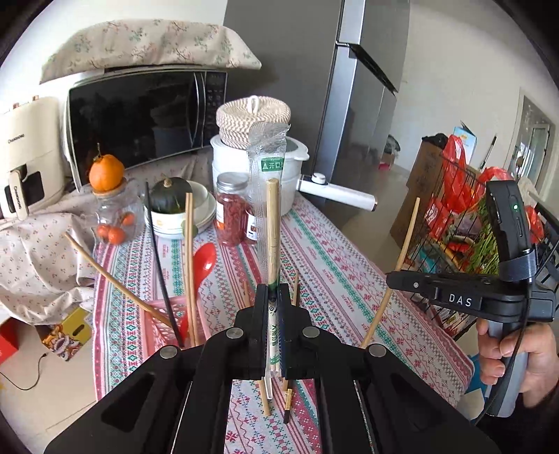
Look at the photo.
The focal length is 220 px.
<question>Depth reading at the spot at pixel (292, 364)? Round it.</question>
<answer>roughly 0.06 m</answer>
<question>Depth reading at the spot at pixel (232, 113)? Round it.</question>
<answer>roughly 0.38 m</answer>
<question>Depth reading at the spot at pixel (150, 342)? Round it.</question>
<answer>roughly 0.18 m</answer>
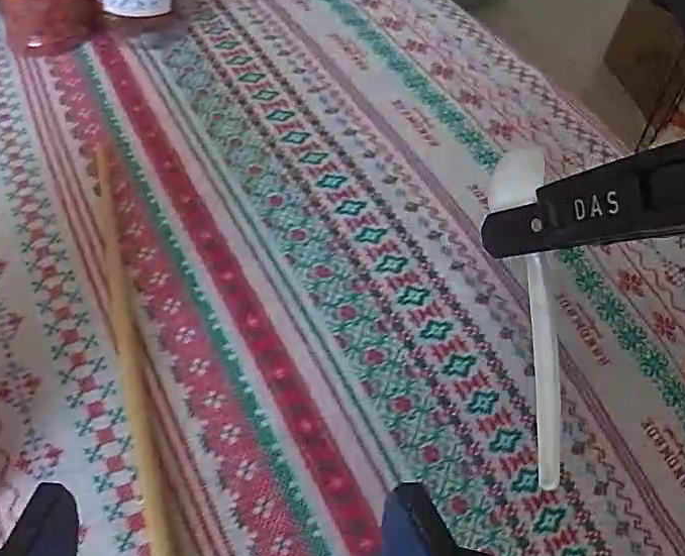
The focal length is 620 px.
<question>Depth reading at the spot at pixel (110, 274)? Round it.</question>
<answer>roughly 0.24 m</answer>
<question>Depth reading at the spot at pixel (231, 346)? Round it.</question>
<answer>roughly 0.23 m</answer>
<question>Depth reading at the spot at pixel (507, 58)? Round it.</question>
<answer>roughly 0.40 m</answer>
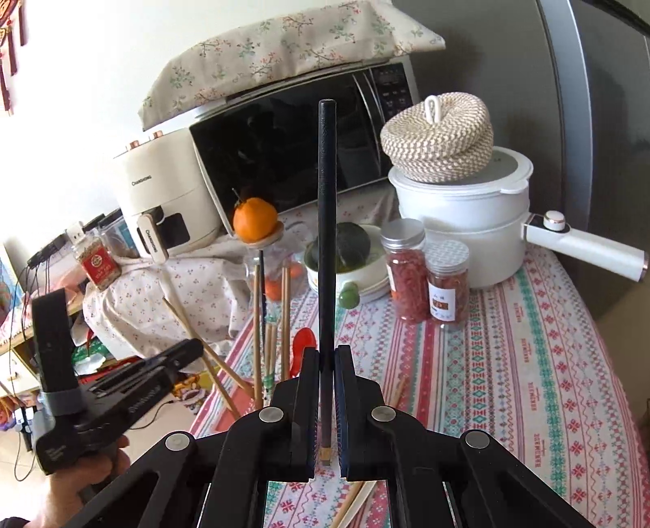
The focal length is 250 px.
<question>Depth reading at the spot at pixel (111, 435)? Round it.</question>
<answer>roughly 0.12 m</answer>
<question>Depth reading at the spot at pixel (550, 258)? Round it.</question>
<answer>roughly 0.43 m</answer>
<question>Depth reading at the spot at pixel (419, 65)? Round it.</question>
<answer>roughly 0.54 m</answer>
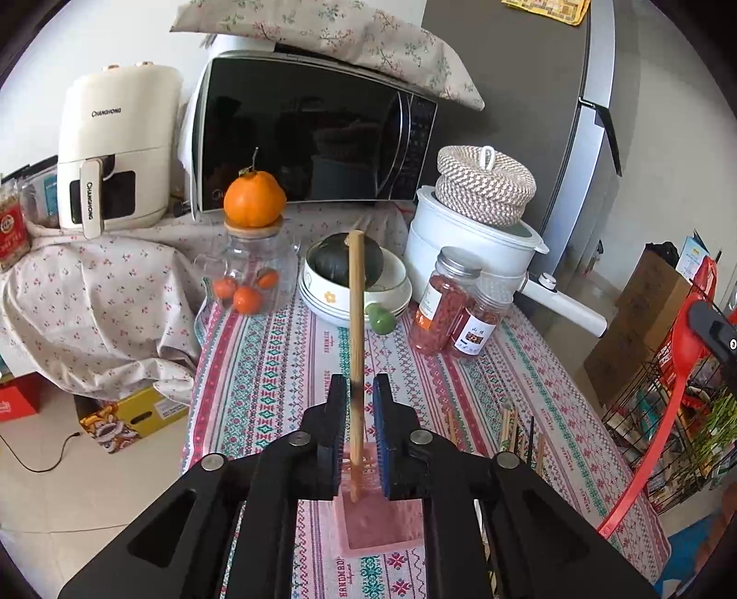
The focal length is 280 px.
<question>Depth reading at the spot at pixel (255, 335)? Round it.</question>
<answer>roughly 0.36 m</answer>
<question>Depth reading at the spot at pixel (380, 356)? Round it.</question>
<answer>roughly 0.38 m</answer>
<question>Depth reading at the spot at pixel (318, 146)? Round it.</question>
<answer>roughly 0.41 m</answer>
